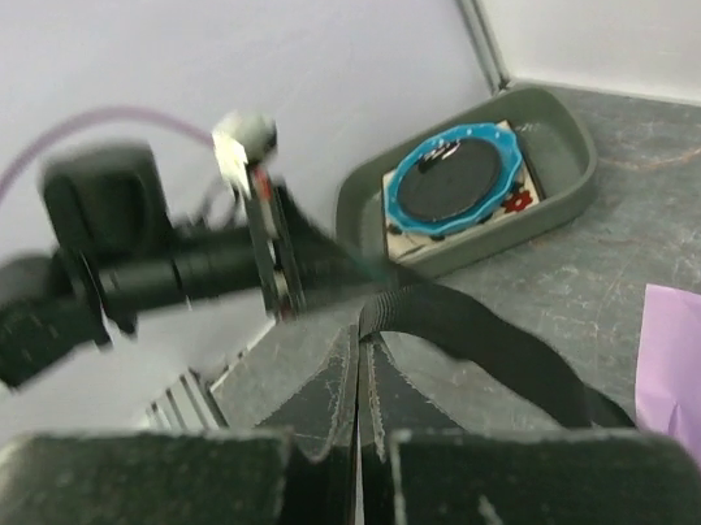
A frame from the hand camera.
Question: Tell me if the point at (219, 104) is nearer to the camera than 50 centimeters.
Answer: No

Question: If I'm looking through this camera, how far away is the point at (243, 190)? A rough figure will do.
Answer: 37 centimeters

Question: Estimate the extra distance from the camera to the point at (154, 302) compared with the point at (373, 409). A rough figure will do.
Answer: 27 centimeters

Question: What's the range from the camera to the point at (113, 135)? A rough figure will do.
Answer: 63 centimeters

